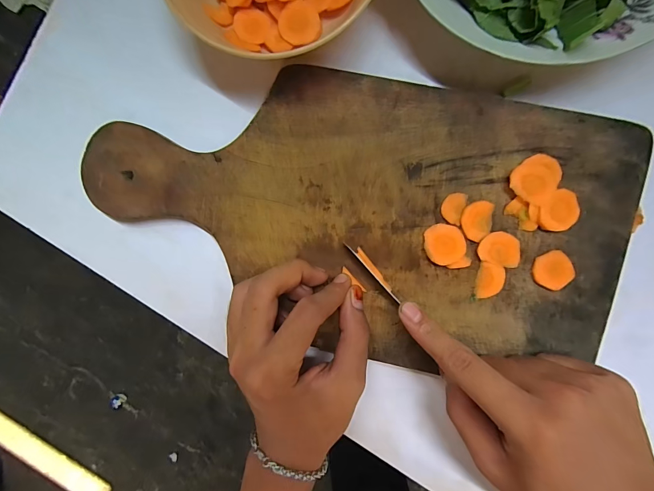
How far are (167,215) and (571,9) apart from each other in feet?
0.976

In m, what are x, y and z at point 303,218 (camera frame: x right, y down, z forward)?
(-0.017, -0.020, 0.237)

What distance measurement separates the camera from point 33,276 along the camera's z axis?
1055 mm

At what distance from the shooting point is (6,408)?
1.060m

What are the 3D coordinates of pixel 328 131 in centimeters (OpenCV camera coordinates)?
(0.1, -8.0, 23.2)

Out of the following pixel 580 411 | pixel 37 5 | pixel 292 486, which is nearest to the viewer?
pixel 580 411

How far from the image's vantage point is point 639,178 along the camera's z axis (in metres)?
0.224

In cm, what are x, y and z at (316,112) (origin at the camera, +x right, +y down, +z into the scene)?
(-0.8, -9.4, 23.2)

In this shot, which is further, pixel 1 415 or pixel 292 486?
pixel 1 415

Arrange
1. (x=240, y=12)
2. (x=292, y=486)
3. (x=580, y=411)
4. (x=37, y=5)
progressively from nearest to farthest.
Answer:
(x=580, y=411)
(x=292, y=486)
(x=240, y=12)
(x=37, y=5)

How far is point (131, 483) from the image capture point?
1061 mm

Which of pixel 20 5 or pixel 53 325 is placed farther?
pixel 53 325

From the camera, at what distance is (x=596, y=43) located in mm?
201

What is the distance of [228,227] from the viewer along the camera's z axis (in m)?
0.241

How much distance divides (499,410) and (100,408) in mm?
1291

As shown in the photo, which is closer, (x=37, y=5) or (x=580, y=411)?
(x=580, y=411)

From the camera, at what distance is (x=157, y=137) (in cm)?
23.9

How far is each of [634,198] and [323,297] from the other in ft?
0.707

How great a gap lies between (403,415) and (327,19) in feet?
0.984

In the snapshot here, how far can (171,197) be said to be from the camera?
0.241 meters

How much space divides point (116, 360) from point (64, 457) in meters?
0.389

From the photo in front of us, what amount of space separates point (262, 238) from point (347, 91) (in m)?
0.119

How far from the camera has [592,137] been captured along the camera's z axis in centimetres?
22.3
